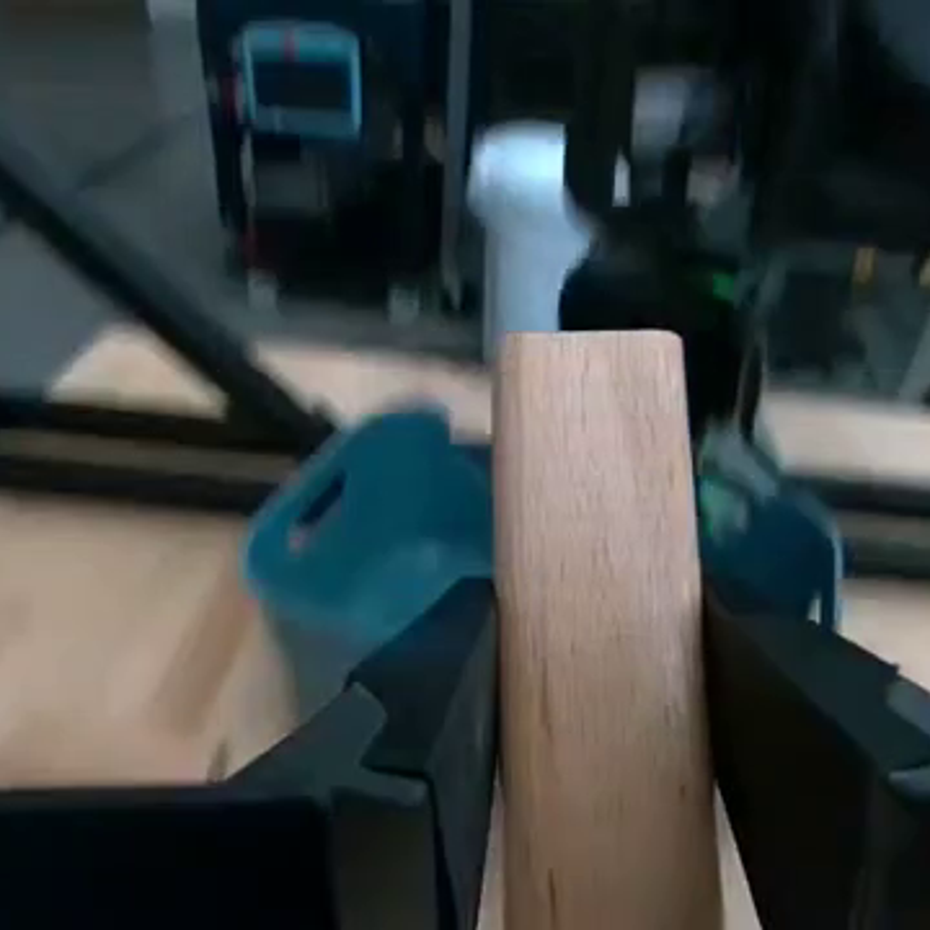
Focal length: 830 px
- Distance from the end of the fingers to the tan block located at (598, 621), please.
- 0.6 in
